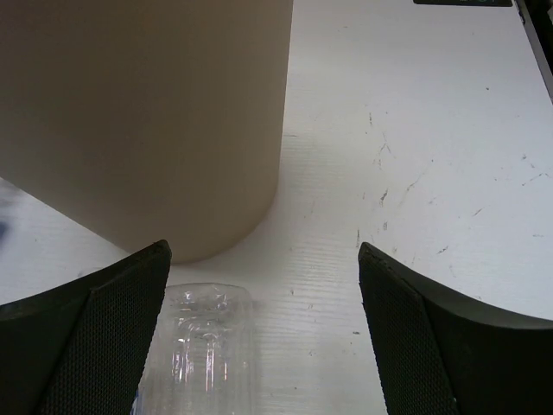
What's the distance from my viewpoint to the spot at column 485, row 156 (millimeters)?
roughly 291 mm

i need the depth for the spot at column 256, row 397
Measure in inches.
roughly 8.4 in

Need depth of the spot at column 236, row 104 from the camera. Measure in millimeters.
roughly 135 mm

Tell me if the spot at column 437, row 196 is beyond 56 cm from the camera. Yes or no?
no

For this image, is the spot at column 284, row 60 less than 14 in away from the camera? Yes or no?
yes

